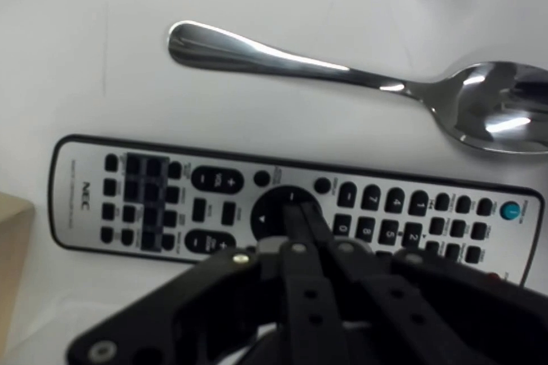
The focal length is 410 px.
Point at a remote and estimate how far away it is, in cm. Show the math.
Position in the image: (152, 201)
Edge pixels: (48, 189), (536, 240)
Apparent size = √((536 − 48)² + (240 − 189)²) = 491 px
Real size ≈ 20.9 cm
Depth = focal length × real size ÷ apparent size = 410 × 20.9 ÷ 491 = 17.5 cm
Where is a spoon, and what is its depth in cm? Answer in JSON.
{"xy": [503, 106], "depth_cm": 16.4}
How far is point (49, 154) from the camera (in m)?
0.183
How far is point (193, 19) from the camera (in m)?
0.169
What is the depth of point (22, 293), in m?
0.194
